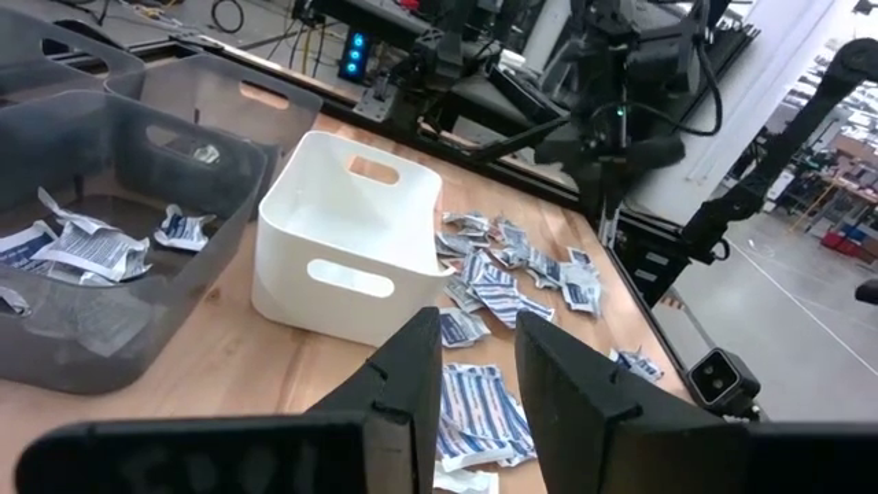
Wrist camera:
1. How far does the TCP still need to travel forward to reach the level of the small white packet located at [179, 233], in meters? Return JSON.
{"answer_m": 0.22}
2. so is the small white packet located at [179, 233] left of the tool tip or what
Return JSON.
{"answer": true}
